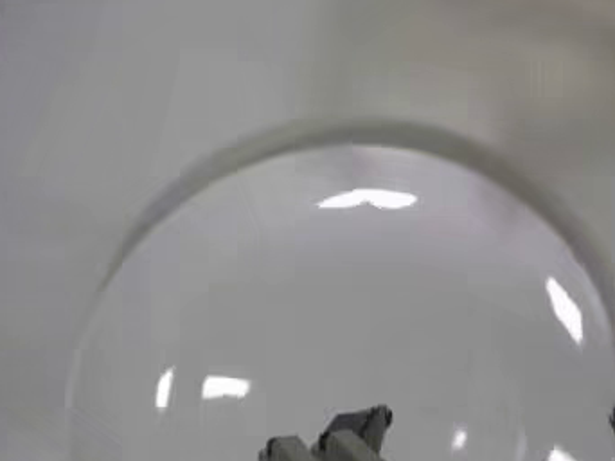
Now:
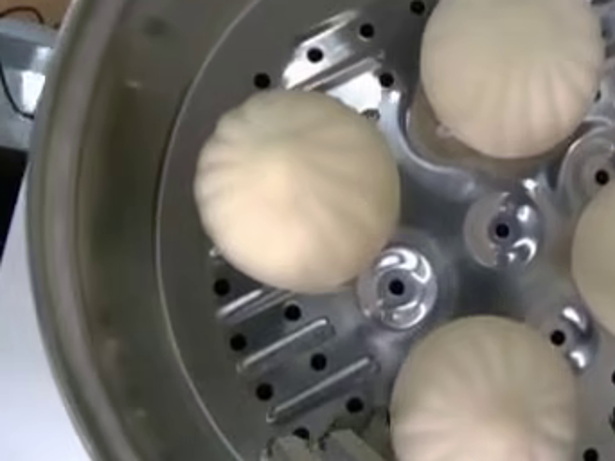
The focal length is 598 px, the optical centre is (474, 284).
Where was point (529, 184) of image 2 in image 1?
out of view
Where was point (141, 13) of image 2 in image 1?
out of view
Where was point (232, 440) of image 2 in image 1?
out of view
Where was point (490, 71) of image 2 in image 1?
out of view
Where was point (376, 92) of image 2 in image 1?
out of view
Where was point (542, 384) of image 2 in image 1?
out of view
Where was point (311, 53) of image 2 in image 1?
out of view
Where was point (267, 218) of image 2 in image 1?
out of view
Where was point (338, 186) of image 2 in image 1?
out of view
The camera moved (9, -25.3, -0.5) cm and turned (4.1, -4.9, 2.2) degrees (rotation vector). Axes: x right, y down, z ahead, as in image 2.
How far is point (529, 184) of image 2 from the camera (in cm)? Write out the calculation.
In image 1: out of view, so can't triangulate
Depth by eye ≈ 25.9 cm
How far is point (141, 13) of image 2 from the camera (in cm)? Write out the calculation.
In image 1: out of view, so can't triangulate
Depth by eye ≈ 19.4 cm
